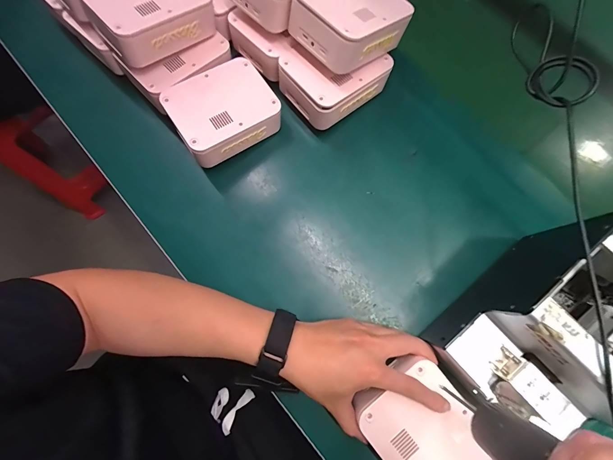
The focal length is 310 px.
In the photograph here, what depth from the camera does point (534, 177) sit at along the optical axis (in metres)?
0.42

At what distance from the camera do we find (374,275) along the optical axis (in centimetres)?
39.3

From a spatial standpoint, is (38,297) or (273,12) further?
(273,12)

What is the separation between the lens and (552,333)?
23.4cm

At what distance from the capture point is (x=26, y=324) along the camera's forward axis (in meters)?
0.26

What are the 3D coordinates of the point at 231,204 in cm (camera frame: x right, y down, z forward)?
(-11.6, -3.9, 48.5)

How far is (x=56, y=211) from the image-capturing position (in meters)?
1.36

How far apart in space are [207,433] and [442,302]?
0.35 metres

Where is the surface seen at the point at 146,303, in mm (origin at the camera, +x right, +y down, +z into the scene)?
(-159, 73, 309)

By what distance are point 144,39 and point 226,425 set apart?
488mm

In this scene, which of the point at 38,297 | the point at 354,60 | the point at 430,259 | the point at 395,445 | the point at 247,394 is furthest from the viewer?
the point at 247,394

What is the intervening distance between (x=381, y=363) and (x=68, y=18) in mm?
585

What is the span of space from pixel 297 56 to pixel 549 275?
38.3 cm

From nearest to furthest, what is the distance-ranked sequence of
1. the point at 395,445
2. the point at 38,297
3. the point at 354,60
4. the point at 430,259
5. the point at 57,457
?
1. the point at 57,457
2. the point at 38,297
3. the point at 395,445
4. the point at 354,60
5. the point at 430,259

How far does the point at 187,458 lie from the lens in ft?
1.28

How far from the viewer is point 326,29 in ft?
1.08

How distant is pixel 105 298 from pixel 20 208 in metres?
1.39

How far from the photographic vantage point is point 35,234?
134.8 cm

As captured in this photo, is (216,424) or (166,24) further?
(216,424)

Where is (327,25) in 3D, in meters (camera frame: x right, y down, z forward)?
(0.022, -0.214, 0.326)

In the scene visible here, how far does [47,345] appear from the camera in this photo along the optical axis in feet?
0.87

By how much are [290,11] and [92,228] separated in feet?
4.97

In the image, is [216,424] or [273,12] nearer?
[273,12]
